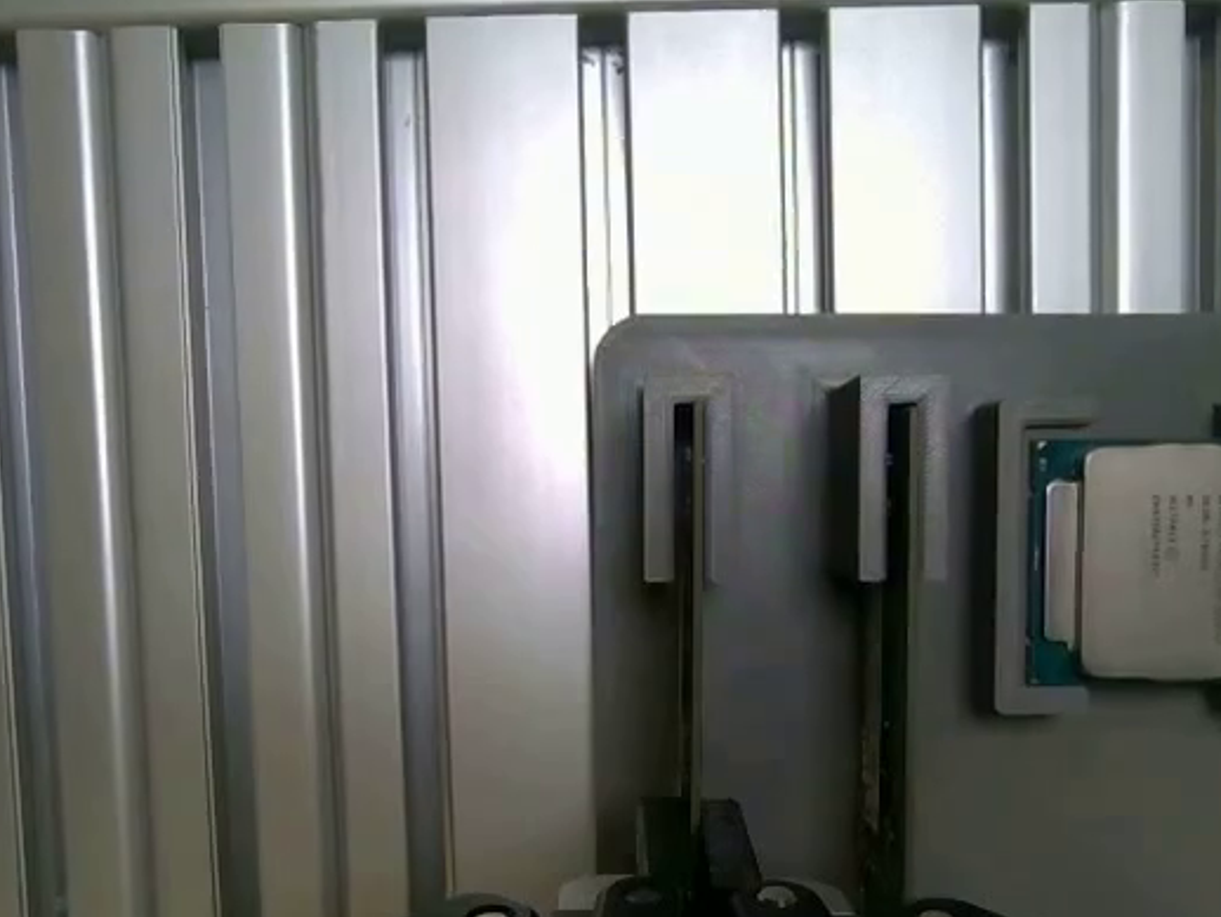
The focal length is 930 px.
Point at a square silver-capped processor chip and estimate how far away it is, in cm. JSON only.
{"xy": [1184, 522], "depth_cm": 16.4}
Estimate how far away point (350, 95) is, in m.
0.18
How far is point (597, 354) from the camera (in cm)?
18.0
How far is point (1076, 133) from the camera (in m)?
0.18
